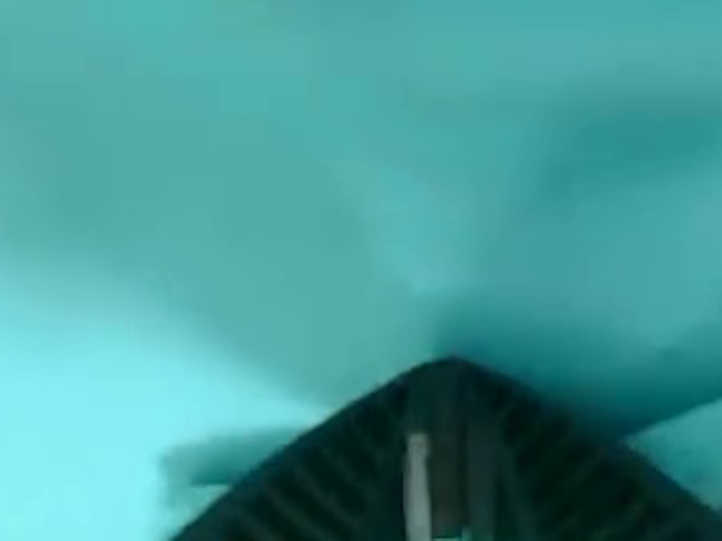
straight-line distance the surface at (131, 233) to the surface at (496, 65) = 43 millimetres
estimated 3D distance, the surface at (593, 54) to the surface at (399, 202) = 26 millimetres
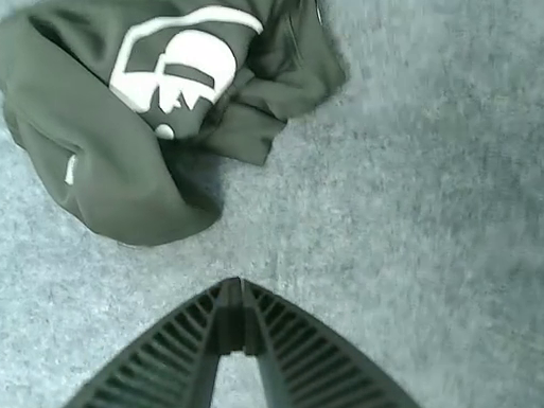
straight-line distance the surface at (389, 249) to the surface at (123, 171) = 152 millimetres
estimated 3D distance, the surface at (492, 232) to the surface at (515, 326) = 52 millimetres
